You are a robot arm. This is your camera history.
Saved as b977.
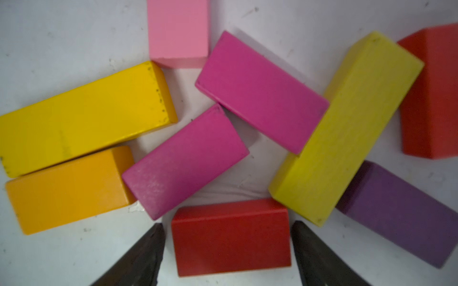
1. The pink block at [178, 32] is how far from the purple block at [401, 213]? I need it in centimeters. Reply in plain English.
Straight-line distance, the purple block at [401, 213] to the pink block at [178, 32]: 14.1cm.
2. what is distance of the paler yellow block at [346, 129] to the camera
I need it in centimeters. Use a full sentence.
The estimated depth of the paler yellow block at [346, 129] from the camera is 8.0cm.
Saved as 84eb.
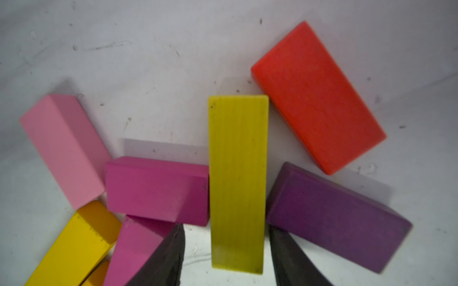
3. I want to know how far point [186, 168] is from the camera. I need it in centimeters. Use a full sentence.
The camera depth at point [186, 168] is 9.0cm.
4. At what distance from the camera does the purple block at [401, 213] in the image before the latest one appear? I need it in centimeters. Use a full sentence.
From the look of it, the purple block at [401, 213] in the image before the latest one is 8.3cm from the camera.
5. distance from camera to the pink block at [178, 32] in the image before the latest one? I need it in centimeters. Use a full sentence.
The picture puts the pink block at [178, 32] in the image before the latest one at a depth of 7.6cm.
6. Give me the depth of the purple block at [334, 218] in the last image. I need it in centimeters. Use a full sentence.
The purple block at [334, 218] in the last image appears at a camera distance of 7.8cm.
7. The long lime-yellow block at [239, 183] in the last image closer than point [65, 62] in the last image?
Yes
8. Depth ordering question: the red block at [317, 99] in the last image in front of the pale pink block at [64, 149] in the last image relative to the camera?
Yes
